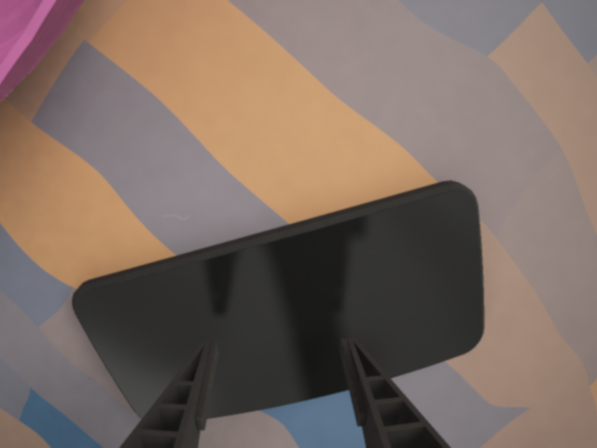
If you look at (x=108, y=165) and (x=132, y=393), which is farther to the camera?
(x=132, y=393)

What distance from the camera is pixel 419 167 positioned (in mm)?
131

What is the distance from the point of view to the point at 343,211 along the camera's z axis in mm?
130

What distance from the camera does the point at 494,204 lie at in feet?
0.45

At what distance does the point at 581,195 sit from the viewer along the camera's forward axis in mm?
139

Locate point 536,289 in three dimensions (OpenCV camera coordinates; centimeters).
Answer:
(10.9, 3.0, 15.2)

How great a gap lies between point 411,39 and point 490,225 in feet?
0.25

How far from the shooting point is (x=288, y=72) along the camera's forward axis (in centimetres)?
11.8

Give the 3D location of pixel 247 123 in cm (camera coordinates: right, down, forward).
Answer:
(-1.6, -3.3, 12.2)

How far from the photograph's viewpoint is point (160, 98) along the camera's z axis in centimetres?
11.7

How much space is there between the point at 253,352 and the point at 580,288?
15.8 centimetres

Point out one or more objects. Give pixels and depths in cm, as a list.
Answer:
- phone [298,302]: 13.5 cm

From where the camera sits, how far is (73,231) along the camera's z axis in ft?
0.42

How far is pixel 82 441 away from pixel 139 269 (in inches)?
5.02

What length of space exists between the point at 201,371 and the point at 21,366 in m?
0.12

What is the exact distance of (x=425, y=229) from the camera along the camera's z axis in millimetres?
129
